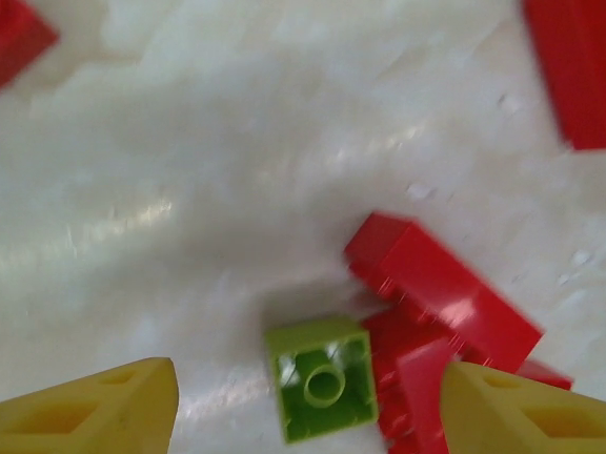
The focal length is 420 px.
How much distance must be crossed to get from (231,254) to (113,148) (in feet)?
0.167

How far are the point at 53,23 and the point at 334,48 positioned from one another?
8.7 cm

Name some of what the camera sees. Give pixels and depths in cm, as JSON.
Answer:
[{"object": "lime green brick", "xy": [321, 377], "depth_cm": 13.7}]

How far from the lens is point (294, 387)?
14.4 cm

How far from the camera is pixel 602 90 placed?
141 mm

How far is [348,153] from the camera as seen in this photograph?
0.147 metres

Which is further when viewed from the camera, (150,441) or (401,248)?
(401,248)

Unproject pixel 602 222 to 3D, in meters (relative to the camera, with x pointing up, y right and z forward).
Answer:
(0.002, 0.128, 0.174)

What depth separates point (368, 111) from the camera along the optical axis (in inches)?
5.78

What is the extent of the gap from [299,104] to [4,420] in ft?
0.377

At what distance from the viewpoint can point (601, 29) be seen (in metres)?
0.138

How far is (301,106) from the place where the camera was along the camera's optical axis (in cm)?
14.1

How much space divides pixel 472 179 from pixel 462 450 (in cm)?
10.5

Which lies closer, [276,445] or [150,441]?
[150,441]

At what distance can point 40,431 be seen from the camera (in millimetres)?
70

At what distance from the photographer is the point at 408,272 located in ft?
0.406

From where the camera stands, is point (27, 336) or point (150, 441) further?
point (27, 336)

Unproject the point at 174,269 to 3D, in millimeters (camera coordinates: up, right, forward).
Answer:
(-14, -43, 139)
